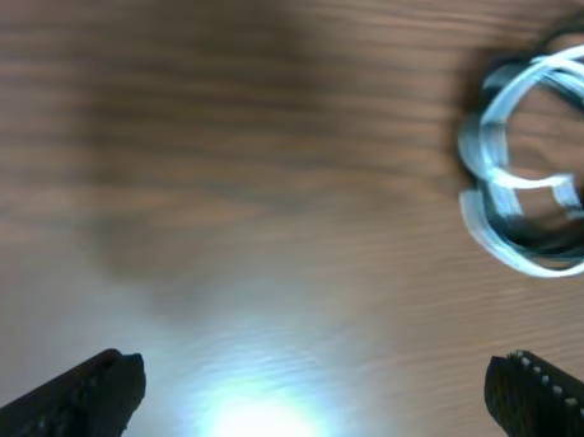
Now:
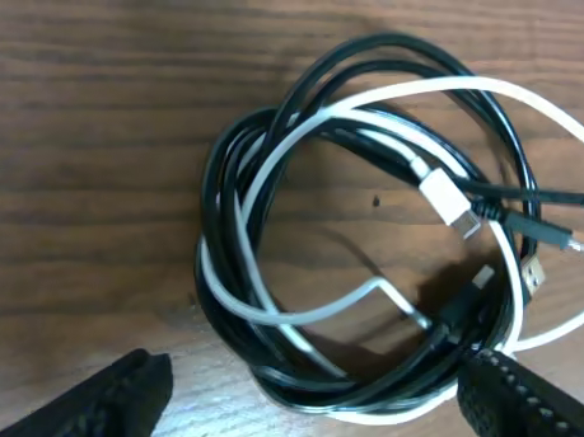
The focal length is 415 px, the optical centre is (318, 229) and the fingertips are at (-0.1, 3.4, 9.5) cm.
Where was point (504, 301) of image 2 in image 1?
out of view
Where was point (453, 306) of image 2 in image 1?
out of view
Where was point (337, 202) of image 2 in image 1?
[532, 124]
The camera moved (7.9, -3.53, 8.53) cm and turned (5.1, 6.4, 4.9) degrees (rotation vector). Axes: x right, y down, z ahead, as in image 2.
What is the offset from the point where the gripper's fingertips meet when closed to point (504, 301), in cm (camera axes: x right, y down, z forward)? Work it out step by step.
Same point in image 1: out of view, so can't triangulate
Depth ≈ 15.2 cm
Right of the camera = (x - centre x) * depth / focal length = (504 - 318) * 15.2 / 415 = 6.8 cm
Down from the camera = (y - centre y) * depth / focal length = (301 - 229) * 15.2 / 415 = 2.6 cm
From the fingertips = (right, down, depth) - fingertips = (6.8, 2.6, 15.2) - (-0.1, 3.4, 9.5) = (6.9, -0.8, 5.7) cm
Between the fingers? no
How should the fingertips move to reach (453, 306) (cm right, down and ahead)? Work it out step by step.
Same point in image 1: out of view, so can't triangulate
Depth ≈ 15.7 cm
Right of the camera = (x - centre x) * depth / focal length = (453 - 318) * 15.7 / 415 = 5.1 cm
Down from the camera = (y - centre y) * depth / focal length = (306 - 229) * 15.7 / 415 = 2.9 cm
From the fingertips = (right, down, depth) - fingertips = (5.1, 2.9, 15.7) - (-0.1, 3.4, 9.5) = (5.2, -0.5, 6.2) cm
Between the fingers? no
